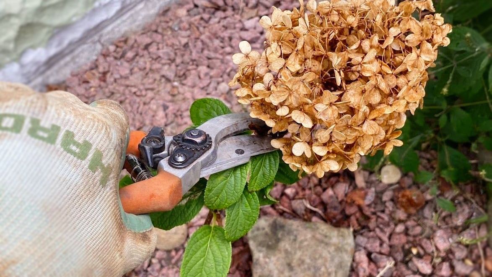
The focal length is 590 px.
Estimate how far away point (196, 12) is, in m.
0.877
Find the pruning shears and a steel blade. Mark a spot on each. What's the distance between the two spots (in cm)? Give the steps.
Pruning shears: pixel (187, 158), depth ≈ 42.5 cm
Steel blade: pixel (237, 152), depth ≈ 46.3 cm
Difference in the image plane ≈ 3.5 cm
Depth difference = 46.3 − 42.5 = 3.8 cm
Straight-line distance = √(difference in the image plane² + depth difference²) = √(3.5² + 3.8²) = 5.2 cm
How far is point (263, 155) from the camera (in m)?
0.483
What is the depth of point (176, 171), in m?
0.419
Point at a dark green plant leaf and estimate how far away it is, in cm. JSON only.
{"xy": [181, 209], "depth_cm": 51.0}
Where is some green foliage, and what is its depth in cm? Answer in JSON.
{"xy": [242, 215], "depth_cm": 49.3}
